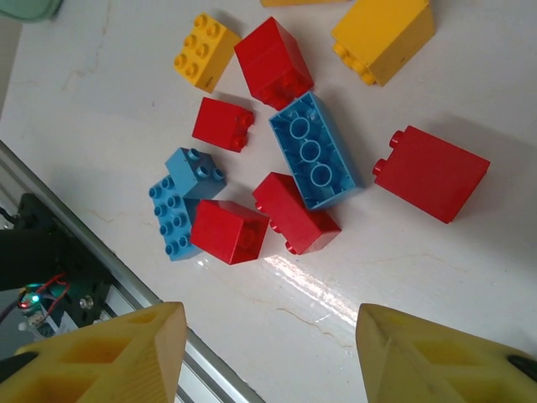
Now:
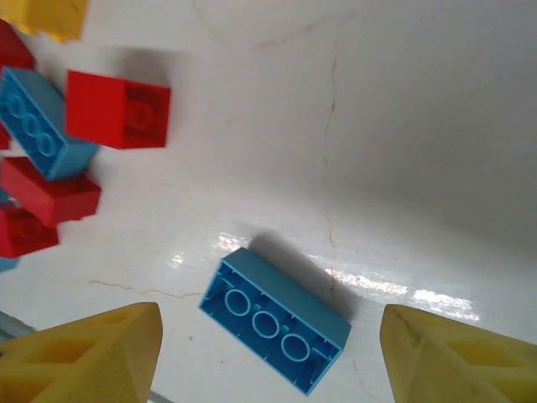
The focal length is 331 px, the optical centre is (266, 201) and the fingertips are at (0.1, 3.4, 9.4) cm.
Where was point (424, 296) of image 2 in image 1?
out of view
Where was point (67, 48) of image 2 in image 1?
[362, 87]
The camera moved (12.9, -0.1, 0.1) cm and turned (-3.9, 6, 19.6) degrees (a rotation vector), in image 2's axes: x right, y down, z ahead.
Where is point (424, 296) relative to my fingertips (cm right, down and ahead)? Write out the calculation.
Match in image 1: out of view, so can't triangulate
Depth ≈ 13.6 cm
Right of the camera = (x − centre x) × depth ÷ focal length = (424 − 266) × 13.6 ÷ 331 = 6.5 cm
Down from the camera = (y − centre y) × depth ÷ focal length = (296 − 201) × 13.6 ÷ 331 = 3.9 cm
From the fingertips = (right, down, depth) − fingertips = (6.5, 3.9, 13.6) − (0.1, 3.4, 9.4) = (6.4, 0.5, 4.2) cm
Between the fingers? no
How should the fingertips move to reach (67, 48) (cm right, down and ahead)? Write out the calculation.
Match in image 1: (362, 87)
Lens distortion: small
With the camera's turn undone = (362, 87) rotated by (3.9, -6, -19.6) degrees = (281, 44)
Disparity in x = 281 − 67 = 214 px
Pixels from centre = 281 − 266 = 15 px
Depth = (focal length × move right − pixels from centre × move ahead) ÷ disparity = (331 × 12.9 − 15 × 0.1) ÷ 214 = (4269.9 − 1.5) ÷ 214 = 4268.4 ÷ 214 = 19.9 cm
Right of the camera ≈ -12.1 cm
Down from the camera ≈ -9.4 cm
From the fingertips = (right, down, depth) − fingertips = (-12.1, -9.4, 19.9) − (0.1, 3.4, 9.4) = (-12.2, -12.8, 10.5) cm
Between the fingers? no
